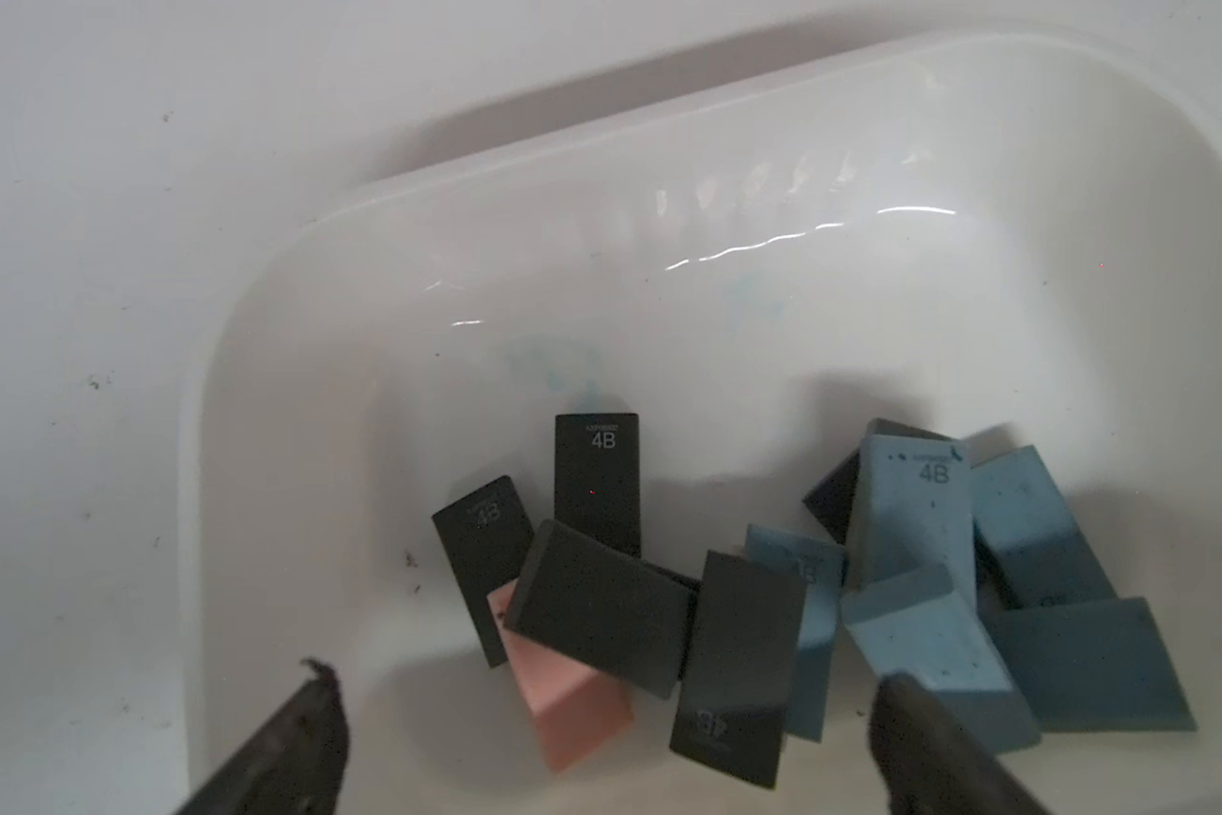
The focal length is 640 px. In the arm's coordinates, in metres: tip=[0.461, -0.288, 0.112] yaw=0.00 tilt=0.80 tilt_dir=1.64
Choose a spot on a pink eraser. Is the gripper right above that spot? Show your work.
Pink eraser: pixel (579, 705)
Where the gripper would land: (616, 655)
Error right in the image ≈ -0.010 m
Error up in the image ≈ -0.013 m
Image right, in the arm's axes = (cos(yaw), sin(yaw)) = (cos(0.00), sin(0.00)) = (1.000, 0.000)
Image up, in the arm's axes = (-sin(yaw), cos(yaw)) = (0.000, 1.000)
Move = error right × image right + error up × image up = -0.010 × (1.000, 0.000) + (-0.013) × (0.000, 1.000) = (-0.010, -0.013) m
Target = tip + move = (0.461, -0.288) + (-0.010, -0.013) = (0.451, -0.301) m
Distance to move = √((-0.010)² + (-0.013)²) = 0.016 m
Lined up (within 0.02 m)? 0.016 < 0.02, so yes
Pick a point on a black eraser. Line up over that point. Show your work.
Black eraser: pixel (750, 602)
Where the gripper would land: (616, 655)
Error right in the image ≈ 0.033 m
Error up in the image ≈ 0.011 m
Image right, in the arm's axes = (cos(yaw), sin(yaw)) = (cos(0.00), sin(0.00)) = (1.000, 0.000)
Image up, in the arm's axes = (-sin(yaw), cos(yaw)) = (0.000, 1.000)
Move = error right × image right + error up × image up = 0.033 × (1.000, 0.000) + 0.011 × (0.000, 1.000) = (0.033, 0.011) m
Target = tip + move = (0.461, -0.288) + (0.033, 0.011) = (0.494, -0.277) m
Distance to move = √(0.033² + 0.011²) = 0.035 m
Lined up before the move (within 0.02 m)? 0.035 ≥ 0.02, so no
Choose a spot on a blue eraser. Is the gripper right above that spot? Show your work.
Blue eraser: pixel (1030, 534)
Where the gripper would land: (616, 655)
Error right in the image ≈ 0.111 m
Error up in the image ≈ 0.026 m
Image right, in the arm's axes = (cos(yaw), sin(yaw)) = (cos(0.00), sin(0.00)) = (1.000, 0.000)
Image up, in the arm's axes = (-sin(yaw), cos(yaw)) = (0.000, 1.000)
Move = error right × image right + error up × image up = 0.111 × (1.000, 0.000) + 0.026 × (0.000, 1.000) = (0.111, 0.026) m
Target = tip + move = (0.461, -0.288) + (0.111, 0.026) = (0.572, -0.262) m
Distance to move = √(0.111² + 0.026²) = 0.114 m
Lined up (within 0.02 m)? 0.114 ≥ 0.02, so no
